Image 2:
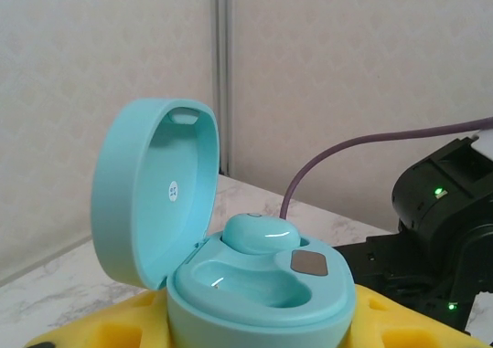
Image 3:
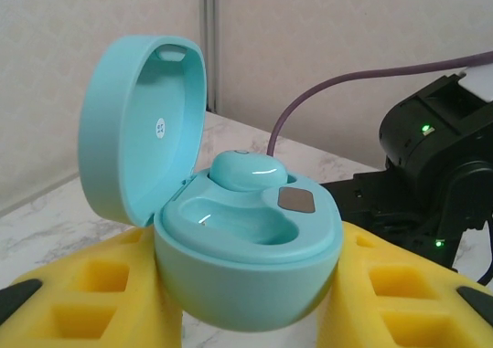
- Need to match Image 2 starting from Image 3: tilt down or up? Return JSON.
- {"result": "up"}
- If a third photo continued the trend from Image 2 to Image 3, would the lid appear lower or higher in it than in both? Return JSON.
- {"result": "higher"}
